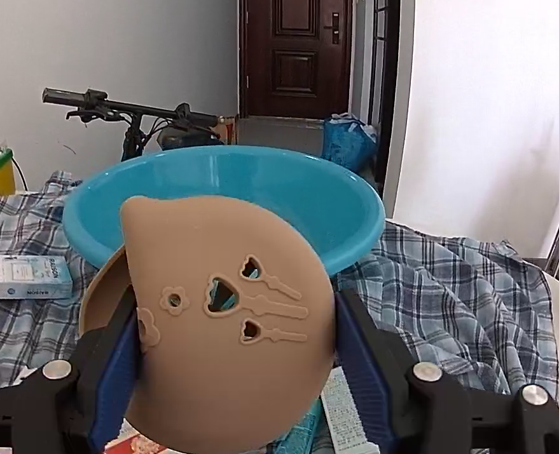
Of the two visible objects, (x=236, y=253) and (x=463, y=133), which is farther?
(x=463, y=133)

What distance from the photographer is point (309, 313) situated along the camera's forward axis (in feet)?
0.347

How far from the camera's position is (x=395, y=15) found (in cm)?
212.4

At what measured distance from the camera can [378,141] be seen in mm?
2714

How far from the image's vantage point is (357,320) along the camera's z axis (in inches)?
3.89

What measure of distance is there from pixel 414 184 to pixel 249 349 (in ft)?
5.493

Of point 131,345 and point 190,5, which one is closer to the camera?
point 131,345

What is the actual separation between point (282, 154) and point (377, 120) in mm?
2500

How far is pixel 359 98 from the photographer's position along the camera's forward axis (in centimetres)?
341.8

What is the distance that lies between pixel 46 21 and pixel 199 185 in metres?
0.997

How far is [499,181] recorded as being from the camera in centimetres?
158.1

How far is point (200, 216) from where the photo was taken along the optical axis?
105 millimetres

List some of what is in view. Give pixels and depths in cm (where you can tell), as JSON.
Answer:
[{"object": "plaid cloth", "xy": [443, 279]}, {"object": "bicycle", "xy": [138, 120], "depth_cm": 89.8}, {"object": "teal tube", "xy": [290, 447], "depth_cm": 24.6}]

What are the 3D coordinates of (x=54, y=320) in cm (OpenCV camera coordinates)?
(-22.5, 10.1, 34.3)

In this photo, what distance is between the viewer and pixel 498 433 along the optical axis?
6.5 cm

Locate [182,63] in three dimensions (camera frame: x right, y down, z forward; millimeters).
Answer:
(-627, -1076, 2354)

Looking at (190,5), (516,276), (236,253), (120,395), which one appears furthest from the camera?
(190,5)

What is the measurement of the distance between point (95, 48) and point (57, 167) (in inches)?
20.77
